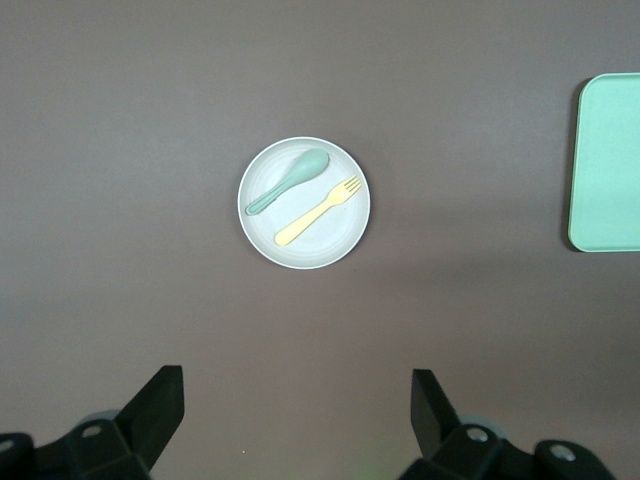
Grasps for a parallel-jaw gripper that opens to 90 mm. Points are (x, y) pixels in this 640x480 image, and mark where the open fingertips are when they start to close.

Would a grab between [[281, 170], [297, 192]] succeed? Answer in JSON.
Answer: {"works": true}

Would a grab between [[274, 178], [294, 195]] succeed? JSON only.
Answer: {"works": true}

